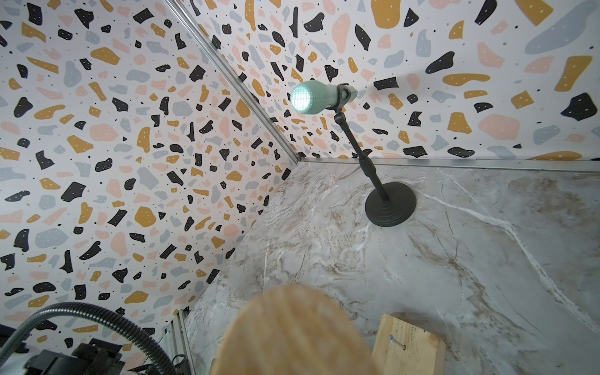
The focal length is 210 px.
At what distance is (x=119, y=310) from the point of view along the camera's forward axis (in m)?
0.692

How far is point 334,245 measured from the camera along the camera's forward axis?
535mm

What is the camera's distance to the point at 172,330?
739 mm

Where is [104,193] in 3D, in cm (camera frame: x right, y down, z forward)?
(-58.7, 2.2, 64.6)

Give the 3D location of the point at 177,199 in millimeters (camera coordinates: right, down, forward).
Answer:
(-425, 45, 755)

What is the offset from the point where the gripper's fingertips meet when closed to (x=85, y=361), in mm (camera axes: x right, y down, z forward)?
(-242, 138, 147)

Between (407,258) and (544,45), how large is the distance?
1.173 feet

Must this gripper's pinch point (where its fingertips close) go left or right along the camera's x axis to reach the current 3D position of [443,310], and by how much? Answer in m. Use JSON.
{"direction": "right", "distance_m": 0.230}

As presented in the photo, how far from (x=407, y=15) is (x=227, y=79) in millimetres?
632

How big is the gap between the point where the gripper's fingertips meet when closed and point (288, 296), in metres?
0.021

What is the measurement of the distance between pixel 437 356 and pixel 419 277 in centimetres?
11.8

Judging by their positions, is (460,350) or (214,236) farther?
(214,236)

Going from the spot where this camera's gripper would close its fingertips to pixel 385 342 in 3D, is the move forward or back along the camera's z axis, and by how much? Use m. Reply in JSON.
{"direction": "forward", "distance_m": 0.220}

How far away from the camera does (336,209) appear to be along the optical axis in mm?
608

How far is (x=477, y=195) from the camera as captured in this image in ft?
1.315

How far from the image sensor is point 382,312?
0.377 m

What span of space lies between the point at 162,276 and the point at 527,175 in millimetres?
1016

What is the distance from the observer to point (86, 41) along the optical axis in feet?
1.940

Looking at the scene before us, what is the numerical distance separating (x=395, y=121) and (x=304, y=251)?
1.304 feet

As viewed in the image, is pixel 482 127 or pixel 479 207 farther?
pixel 482 127

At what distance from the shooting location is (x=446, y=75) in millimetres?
388

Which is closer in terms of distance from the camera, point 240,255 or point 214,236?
point 240,255

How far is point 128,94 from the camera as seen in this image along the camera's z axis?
2.144 ft

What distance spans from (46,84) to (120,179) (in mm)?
279

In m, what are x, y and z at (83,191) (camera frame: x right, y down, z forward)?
(-0.625, 0.013, 0.619)

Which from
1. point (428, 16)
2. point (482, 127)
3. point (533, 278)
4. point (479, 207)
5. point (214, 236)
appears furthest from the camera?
point (214, 236)

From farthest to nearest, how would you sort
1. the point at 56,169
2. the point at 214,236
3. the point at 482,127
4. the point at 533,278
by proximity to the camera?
the point at 214,236, the point at 56,169, the point at 482,127, the point at 533,278
